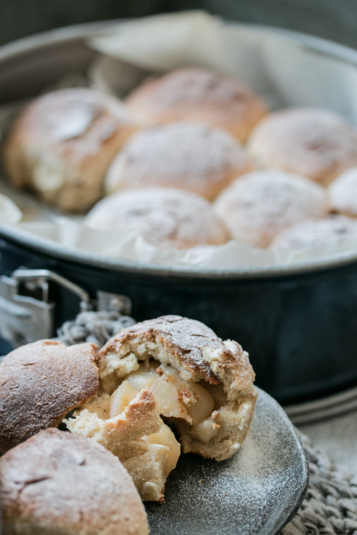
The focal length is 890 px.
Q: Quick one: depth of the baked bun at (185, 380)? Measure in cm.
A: 37.7 cm
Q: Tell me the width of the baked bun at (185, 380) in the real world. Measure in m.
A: 0.068 m
